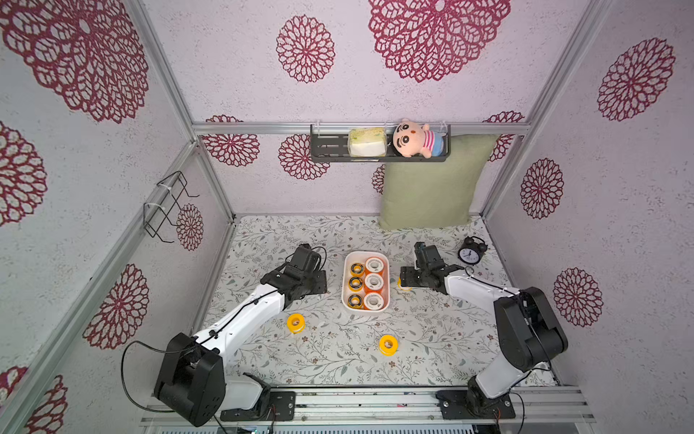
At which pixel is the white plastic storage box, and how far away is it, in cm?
(350, 258), 102.1 cm
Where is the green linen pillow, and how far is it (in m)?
(415, 194), 1.035 m
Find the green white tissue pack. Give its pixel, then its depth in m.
(364, 142), 0.919 m
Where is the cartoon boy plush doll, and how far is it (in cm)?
(411, 139), 85.7 cm
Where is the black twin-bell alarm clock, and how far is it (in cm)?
(473, 248), 102.5 cm
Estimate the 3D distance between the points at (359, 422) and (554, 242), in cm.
82.5
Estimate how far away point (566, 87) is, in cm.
82.5
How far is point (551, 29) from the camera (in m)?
0.760
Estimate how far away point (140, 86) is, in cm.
73.7
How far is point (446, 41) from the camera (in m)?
0.778
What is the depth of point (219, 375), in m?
0.430
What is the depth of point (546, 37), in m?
0.774
